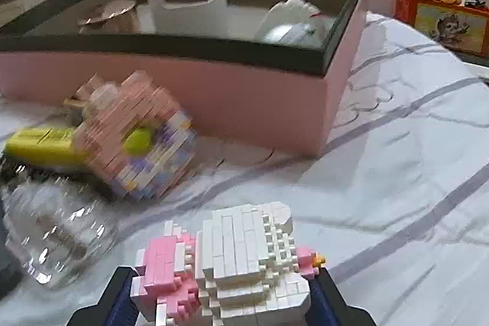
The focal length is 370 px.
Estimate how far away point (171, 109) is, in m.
0.171
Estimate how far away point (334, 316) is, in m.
0.084
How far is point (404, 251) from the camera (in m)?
0.134
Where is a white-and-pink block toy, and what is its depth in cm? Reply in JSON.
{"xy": [244, 271], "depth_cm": 9.4}
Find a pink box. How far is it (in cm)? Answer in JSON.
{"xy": [234, 97], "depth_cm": 18.3}
